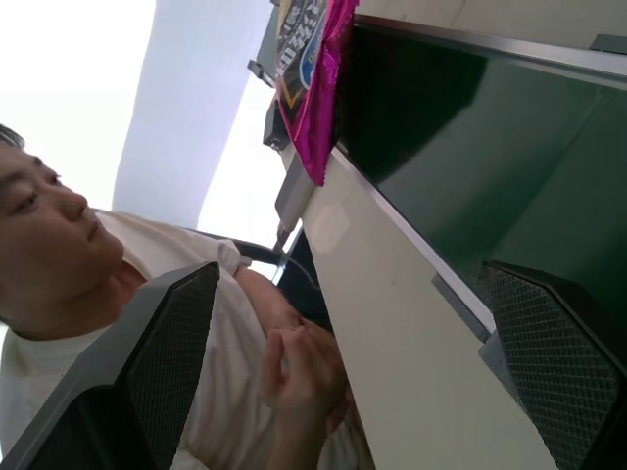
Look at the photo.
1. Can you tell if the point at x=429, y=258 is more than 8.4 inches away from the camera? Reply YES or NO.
NO
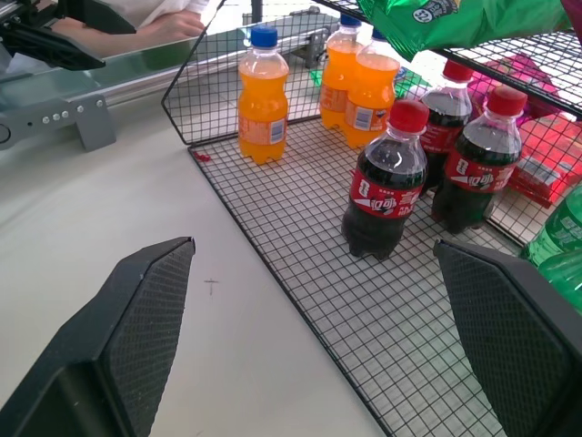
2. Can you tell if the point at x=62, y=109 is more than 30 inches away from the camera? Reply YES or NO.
NO
